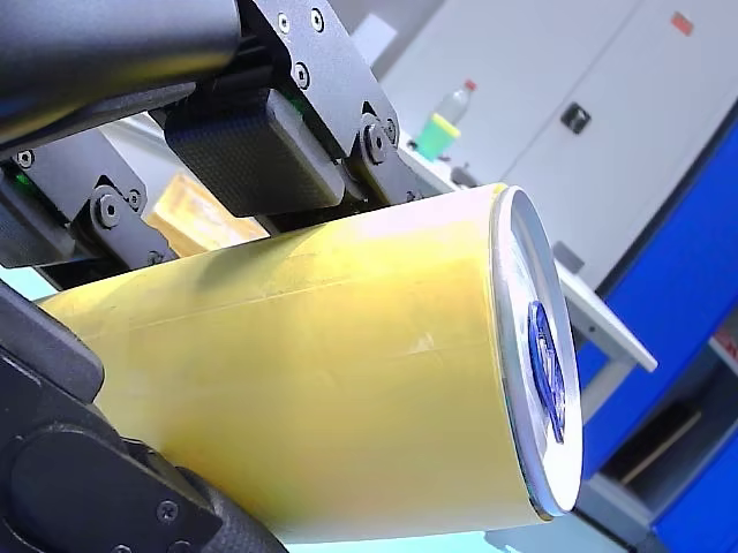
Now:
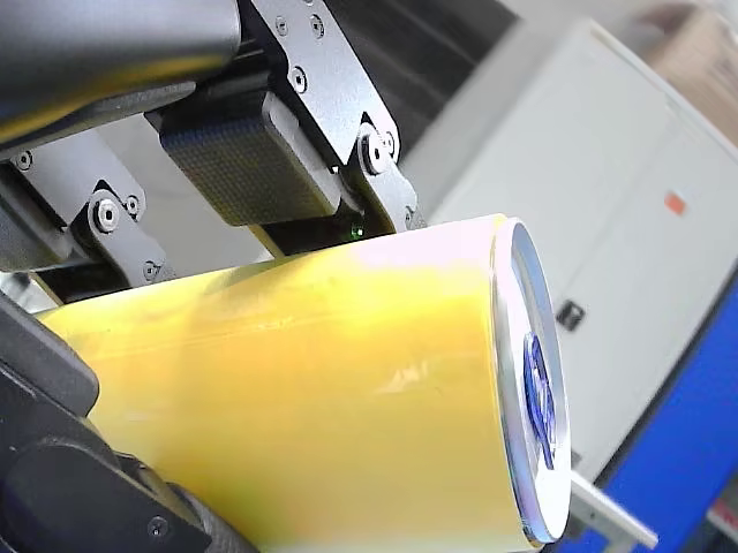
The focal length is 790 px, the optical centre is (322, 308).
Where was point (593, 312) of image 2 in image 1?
[598, 121]
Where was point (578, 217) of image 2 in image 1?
[585, 28]
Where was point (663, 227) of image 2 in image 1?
[670, 48]
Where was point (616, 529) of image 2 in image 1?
[616, 346]
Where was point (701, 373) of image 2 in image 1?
[706, 196]
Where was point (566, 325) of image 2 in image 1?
[572, 128]
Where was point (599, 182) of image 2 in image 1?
out of view
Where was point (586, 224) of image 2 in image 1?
[593, 35]
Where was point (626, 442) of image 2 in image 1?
[629, 254]
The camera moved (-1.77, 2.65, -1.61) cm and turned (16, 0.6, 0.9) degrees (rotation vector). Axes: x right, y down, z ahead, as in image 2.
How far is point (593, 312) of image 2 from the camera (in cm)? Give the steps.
Match in image 1: (598, 121)
Lens distortion: too large to triangulate
Estimated depth: about 220.6 cm
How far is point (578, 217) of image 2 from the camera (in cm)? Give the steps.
Match in image 1: (585, 28)
Lens distortion: too large to triangulate
Estimated depth: about 219.9 cm
